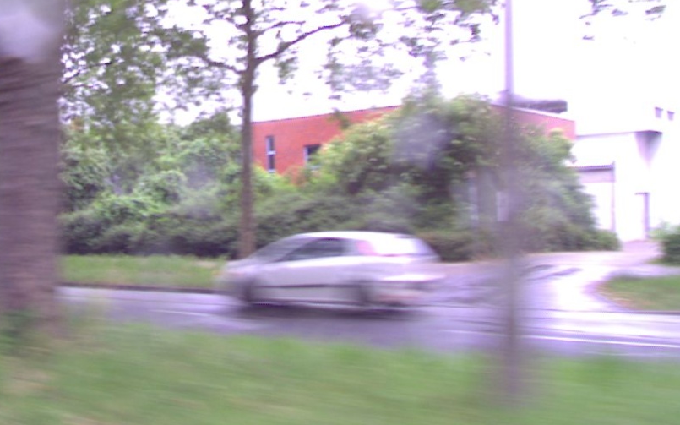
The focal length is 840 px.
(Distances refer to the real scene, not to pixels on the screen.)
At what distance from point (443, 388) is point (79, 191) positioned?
35.3 metres

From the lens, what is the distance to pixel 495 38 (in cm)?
508

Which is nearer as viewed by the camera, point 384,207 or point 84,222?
point 384,207

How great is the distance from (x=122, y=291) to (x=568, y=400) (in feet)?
12.9

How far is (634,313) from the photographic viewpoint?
1711cm

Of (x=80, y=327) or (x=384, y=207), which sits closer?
(x=80, y=327)

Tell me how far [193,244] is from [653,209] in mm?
32413

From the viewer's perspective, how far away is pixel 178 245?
31134mm

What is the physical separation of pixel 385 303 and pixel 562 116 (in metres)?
42.7

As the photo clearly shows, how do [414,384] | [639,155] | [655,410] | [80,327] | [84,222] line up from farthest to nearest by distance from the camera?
[639,155] > [84,222] > [414,384] > [80,327] > [655,410]

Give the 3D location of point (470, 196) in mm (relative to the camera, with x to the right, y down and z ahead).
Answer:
(3610, -446, 25585)

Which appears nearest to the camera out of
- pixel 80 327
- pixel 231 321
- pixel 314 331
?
pixel 80 327

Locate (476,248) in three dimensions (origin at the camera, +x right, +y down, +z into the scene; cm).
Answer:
(380, 104, 2573)

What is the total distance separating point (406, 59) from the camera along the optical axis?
78.2 ft

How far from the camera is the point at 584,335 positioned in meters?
14.1

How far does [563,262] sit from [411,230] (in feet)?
20.7

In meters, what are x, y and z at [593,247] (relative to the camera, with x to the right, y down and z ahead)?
(9.40, 1.34, 34.73)

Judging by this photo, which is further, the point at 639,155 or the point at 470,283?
the point at 639,155

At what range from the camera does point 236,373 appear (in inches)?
316

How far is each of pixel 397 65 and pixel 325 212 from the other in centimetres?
723

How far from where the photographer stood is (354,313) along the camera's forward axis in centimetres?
1513

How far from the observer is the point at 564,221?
32.9 m

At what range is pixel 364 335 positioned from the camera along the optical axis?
14949 millimetres
